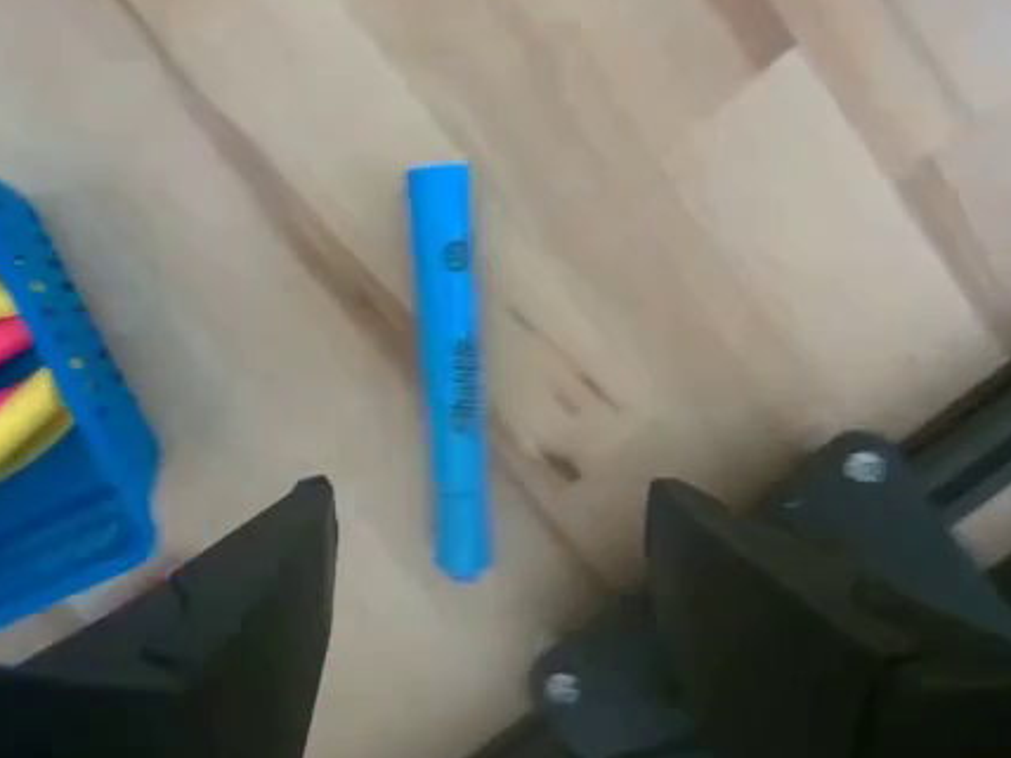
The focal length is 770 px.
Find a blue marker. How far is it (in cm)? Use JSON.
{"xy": [438, 180], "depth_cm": 20.1}
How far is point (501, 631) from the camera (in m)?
0.243
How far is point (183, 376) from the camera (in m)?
0.229
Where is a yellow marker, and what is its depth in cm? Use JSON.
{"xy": [34, 404], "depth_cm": 19.7}
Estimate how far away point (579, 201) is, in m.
0.220
